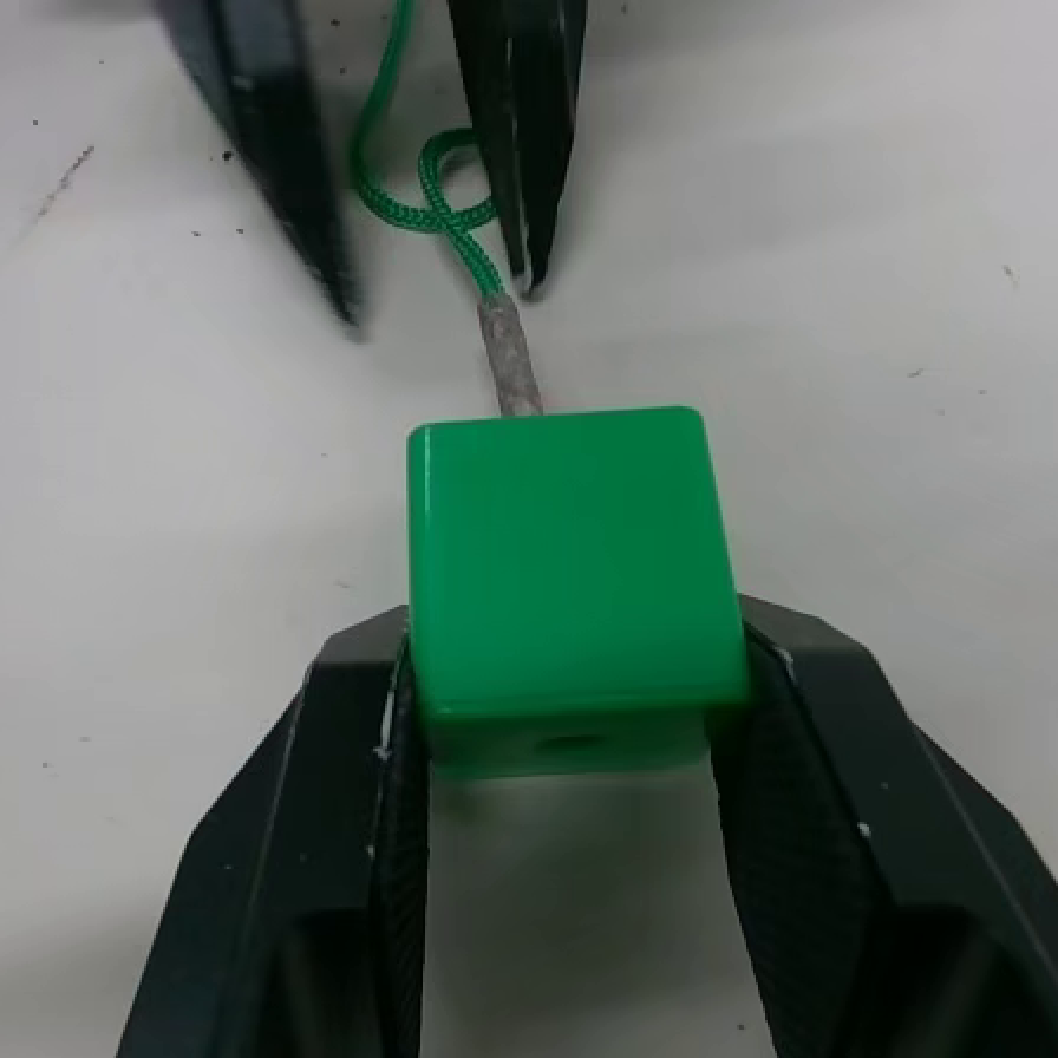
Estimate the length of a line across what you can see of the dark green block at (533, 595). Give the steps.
Actual span ≈ 2.7 cm
Edge pixels: (411, 604), (732, 582)
Span in pixels = √((732 - 411)² + (604 - 582)²) = 322 px
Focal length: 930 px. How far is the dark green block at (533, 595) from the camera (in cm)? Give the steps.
Depth = focal length × actual span / span in pixels = 930 × 2.7 / 322 = 7.8 cm
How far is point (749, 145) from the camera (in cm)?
13.3
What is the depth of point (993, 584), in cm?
10.7
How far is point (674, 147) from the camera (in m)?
0.133
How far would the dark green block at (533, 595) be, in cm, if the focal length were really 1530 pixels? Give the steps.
Depth = focal length × actual span / span in pixels = 1530 × 2.7 / 322 = 12.8 cm
